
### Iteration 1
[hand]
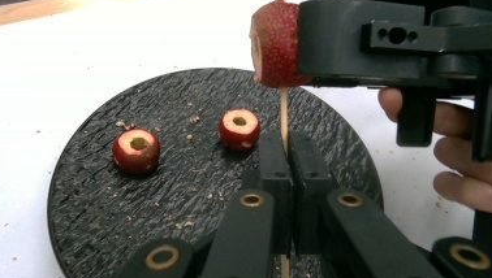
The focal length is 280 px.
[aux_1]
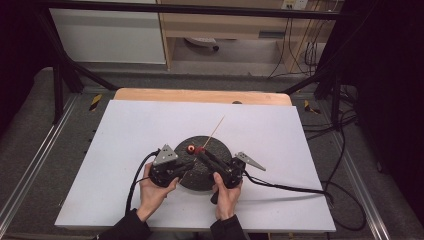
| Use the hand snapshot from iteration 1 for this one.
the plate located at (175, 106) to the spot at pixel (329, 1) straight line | 6.5 inches. |
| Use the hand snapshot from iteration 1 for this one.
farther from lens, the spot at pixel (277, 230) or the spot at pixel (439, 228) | The spot at pixel (439, 228). |

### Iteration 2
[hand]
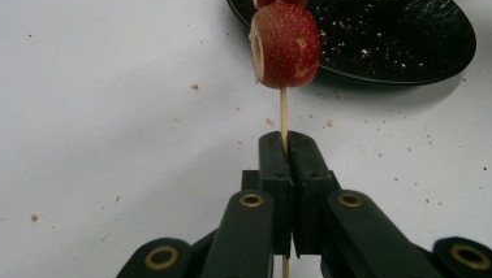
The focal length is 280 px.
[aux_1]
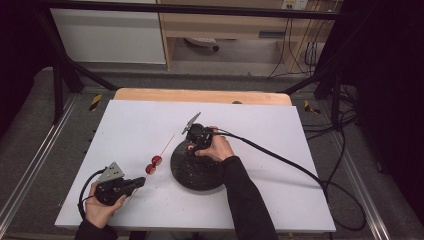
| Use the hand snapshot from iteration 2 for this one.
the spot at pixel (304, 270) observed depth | 4.6 inches. |
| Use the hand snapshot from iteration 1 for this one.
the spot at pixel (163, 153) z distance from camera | 8.0 inches. |
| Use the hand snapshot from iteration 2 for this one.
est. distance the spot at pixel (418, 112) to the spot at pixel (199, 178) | 6.2 inches. |
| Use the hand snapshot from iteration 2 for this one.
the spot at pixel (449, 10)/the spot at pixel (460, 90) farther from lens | The spot at pixel (449, 10). |
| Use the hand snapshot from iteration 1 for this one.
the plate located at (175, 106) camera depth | 9.1 inches. |
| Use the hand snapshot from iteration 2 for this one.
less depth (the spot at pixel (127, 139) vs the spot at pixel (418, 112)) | The spot at pixel (127, 139). |
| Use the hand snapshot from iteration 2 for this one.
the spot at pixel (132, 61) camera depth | 7.6 inches. |
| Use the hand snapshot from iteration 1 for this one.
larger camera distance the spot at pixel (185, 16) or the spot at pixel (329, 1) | The spot at pixel (185, 16). |
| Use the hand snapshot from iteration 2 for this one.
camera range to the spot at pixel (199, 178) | 5.8 inches. |
